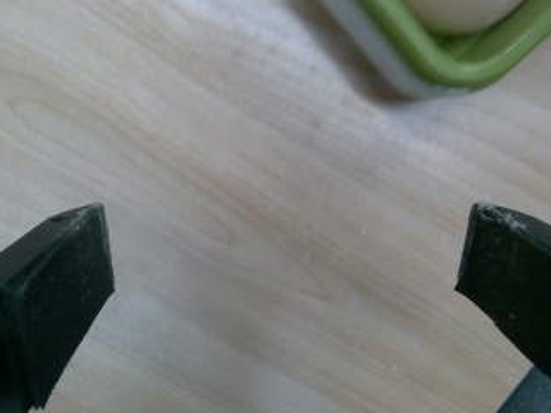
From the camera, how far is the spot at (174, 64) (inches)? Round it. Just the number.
6

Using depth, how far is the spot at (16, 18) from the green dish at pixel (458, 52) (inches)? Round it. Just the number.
6

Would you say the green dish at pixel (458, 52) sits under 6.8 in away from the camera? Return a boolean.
True

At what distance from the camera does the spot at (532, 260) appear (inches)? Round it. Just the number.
3

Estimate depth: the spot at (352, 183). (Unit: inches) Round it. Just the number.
6

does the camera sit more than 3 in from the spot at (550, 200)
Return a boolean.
True

